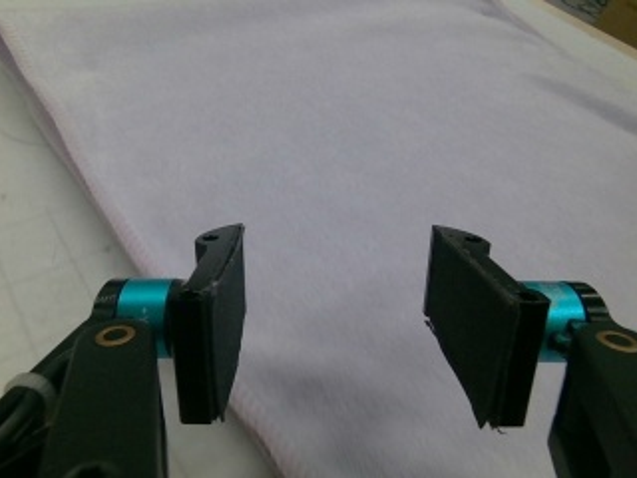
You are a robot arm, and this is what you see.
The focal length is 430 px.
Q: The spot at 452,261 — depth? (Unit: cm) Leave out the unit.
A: 9.4
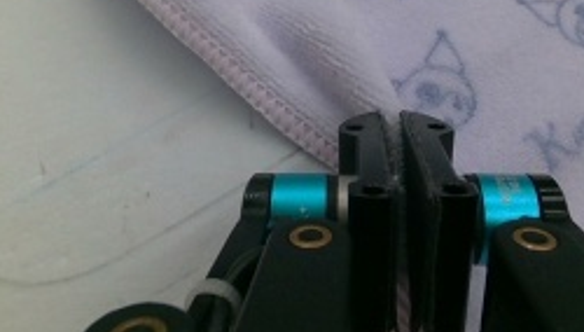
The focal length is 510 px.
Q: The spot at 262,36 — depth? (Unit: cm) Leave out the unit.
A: 11.5
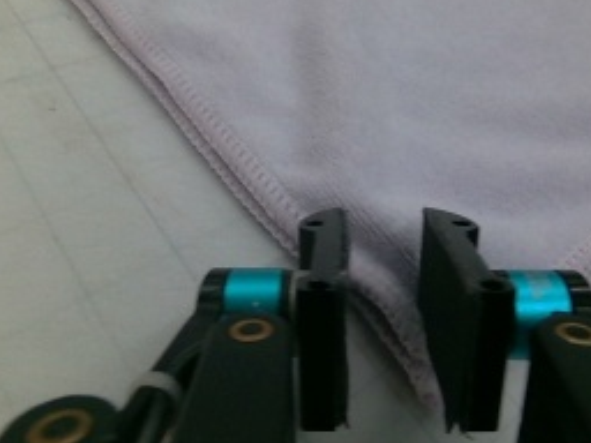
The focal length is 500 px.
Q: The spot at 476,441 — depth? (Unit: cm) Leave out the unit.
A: 9.6
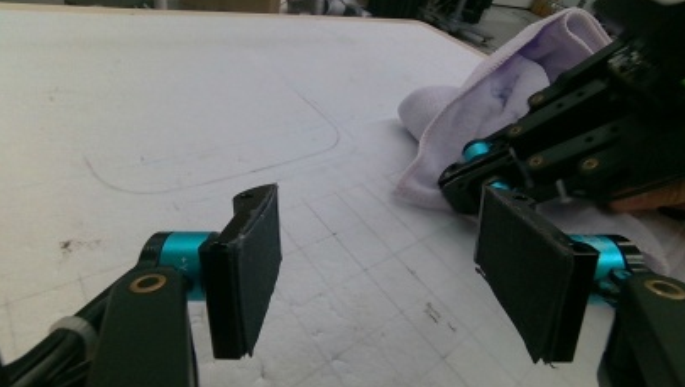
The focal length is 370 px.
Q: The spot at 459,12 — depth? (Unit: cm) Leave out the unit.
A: 316.4
